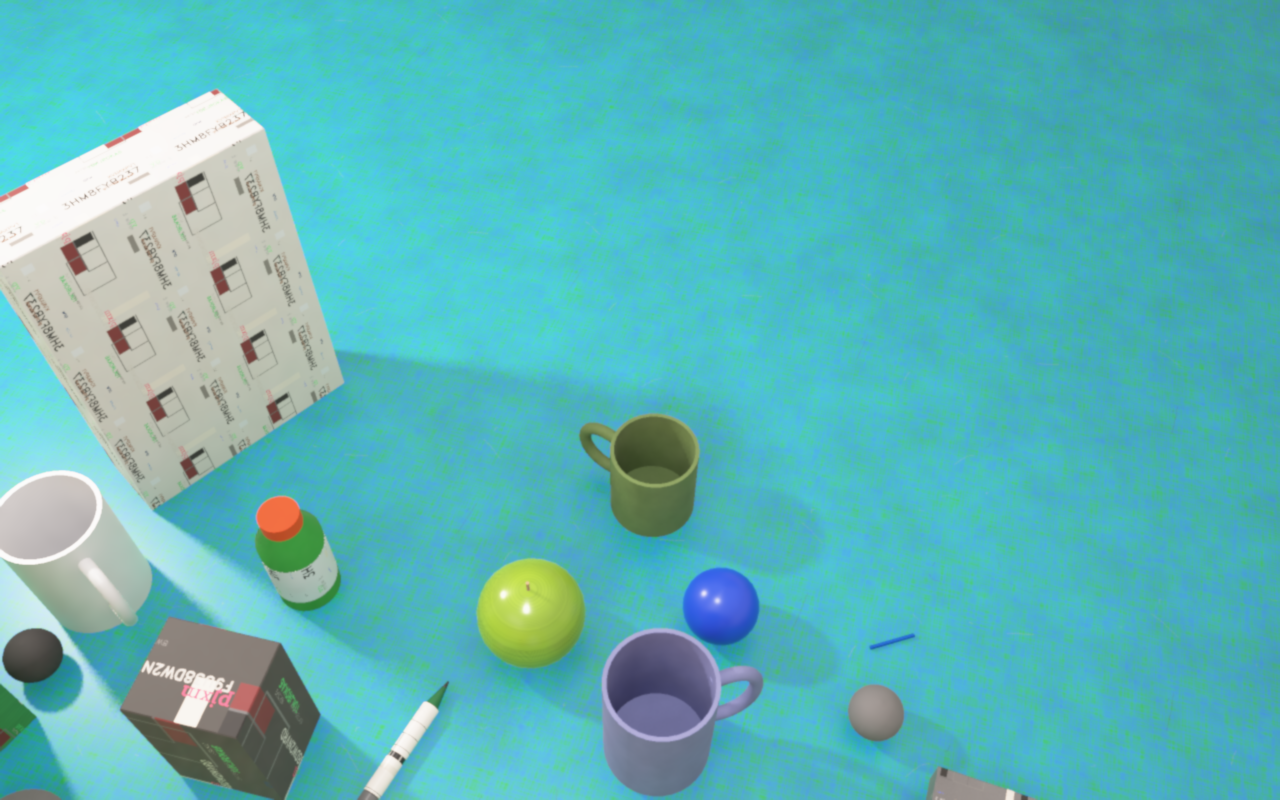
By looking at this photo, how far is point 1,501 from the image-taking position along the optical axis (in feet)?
2.642

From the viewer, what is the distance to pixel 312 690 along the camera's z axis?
839 mm

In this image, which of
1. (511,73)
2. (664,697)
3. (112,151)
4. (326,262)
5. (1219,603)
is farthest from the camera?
(511,73)

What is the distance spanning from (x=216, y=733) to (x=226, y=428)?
1.030ft

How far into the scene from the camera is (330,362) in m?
0.980

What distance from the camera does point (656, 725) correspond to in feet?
2.700

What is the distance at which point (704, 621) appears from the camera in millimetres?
829

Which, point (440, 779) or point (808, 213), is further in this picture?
point (808, 213)

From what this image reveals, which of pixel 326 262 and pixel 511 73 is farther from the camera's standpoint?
pixel 511 73

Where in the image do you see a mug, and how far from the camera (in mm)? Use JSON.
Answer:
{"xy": [84, 567], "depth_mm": 791}

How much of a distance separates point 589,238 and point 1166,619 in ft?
2.035

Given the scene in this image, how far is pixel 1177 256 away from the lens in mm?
1125

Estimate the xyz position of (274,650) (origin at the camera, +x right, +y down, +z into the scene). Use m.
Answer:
(-0.235, 0.161, 0.724)

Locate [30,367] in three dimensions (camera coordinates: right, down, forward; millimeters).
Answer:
(-550, -29, 1016)

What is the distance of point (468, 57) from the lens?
1.298 metres

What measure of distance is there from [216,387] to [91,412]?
3.98 inches

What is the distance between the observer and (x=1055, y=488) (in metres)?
0.957

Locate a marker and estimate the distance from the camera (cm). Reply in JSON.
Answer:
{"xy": [403, 747], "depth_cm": 80.1}

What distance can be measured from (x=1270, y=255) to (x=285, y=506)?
96.7 cm
